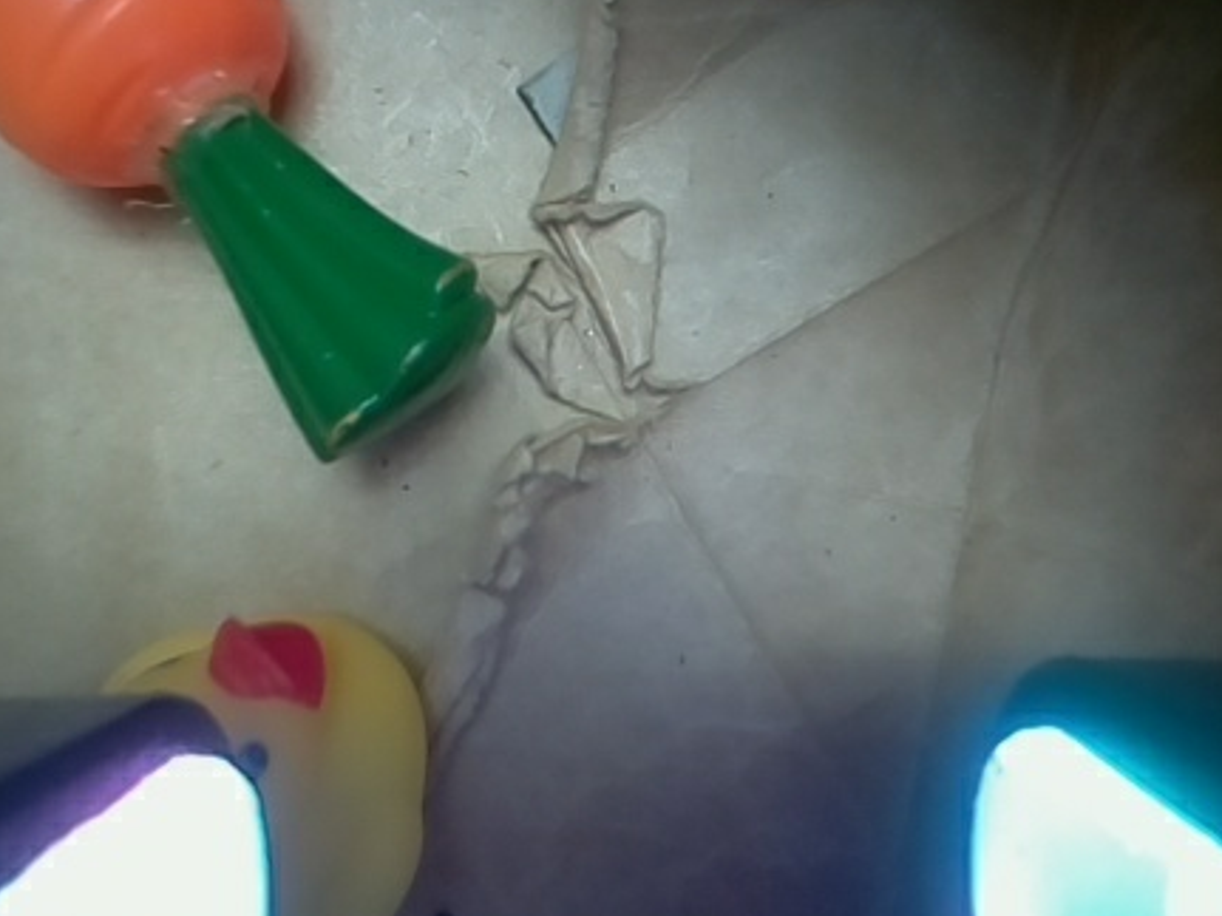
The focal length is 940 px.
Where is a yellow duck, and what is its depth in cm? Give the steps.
Location: (296, 778)
Edges: (221, 624), (404, 890)
Span in the image = √((404 − 221)² + (890 − 624)²) = 323 px
Real span ≈ 2.9 cm
Distance from the camera = focal length × real span / span in the image = 940 × 2.9 / 323 = 8.4 cm
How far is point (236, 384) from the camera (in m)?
0.100
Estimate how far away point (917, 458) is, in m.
0.101
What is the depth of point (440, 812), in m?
0.099
